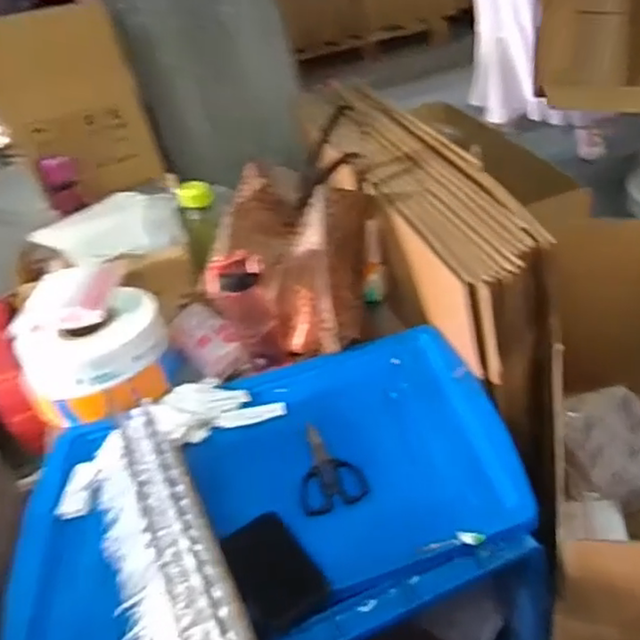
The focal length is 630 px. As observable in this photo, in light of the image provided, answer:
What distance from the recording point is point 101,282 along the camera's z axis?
1.22m

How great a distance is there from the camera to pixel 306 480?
880 millimetres

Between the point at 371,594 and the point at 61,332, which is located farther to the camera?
the point at 61,332

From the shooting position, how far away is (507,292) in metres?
0.85

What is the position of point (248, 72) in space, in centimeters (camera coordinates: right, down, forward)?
(-17.3, -64.9, 177.7)

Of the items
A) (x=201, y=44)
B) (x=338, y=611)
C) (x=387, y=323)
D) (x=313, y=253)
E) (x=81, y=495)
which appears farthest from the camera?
(x=201, y=44)

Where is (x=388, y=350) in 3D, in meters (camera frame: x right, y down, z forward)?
(0.120, 0.053, 1.068)

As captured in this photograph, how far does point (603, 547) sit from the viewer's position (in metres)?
0.68

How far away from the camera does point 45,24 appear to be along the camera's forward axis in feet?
4.98

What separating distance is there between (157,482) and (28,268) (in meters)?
0.76

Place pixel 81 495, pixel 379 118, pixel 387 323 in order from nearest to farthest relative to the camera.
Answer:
pixel 81 495, pixel 387 323, pixel 379 118

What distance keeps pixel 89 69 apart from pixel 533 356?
117.2 cm

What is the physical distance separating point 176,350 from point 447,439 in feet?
1.71

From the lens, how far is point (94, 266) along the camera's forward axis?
1.23 metres

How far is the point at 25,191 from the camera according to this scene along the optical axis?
1.71 m

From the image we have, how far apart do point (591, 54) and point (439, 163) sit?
0.90 metres

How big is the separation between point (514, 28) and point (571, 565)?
7.438ft

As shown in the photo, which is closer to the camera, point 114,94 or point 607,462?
point 607,462

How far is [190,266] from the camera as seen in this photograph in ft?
4.29

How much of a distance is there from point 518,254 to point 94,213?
0.82m

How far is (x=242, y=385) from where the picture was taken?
106.9 cm

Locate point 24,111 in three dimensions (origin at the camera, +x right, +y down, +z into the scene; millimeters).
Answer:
(-625, -449, 1559)

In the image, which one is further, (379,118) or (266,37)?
(266,37)
